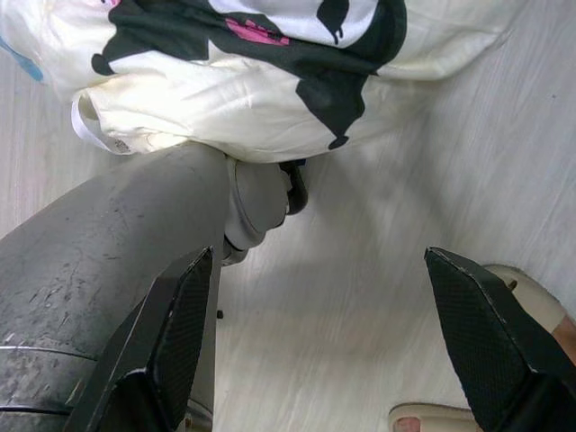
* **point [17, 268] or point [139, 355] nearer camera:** Point [139, 355]
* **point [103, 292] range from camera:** 11 cm
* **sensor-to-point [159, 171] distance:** 18 cm
